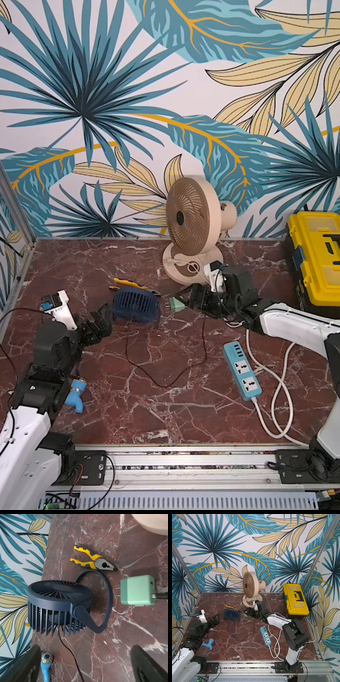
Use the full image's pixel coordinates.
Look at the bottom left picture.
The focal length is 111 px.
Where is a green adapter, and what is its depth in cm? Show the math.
Location: (138, 589)
Edges: (137, 576), (138, 605)
Size in the image = √((138 - 137)² + (605 - 576)²) = 29 px
True size ≈ 4.1 cm
Distance = focal length × true size / size in the image = 111 × 4.1 / 29 = 15.7 cm
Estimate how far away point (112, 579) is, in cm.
23.8
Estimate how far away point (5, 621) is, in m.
0.567
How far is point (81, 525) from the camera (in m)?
0.356
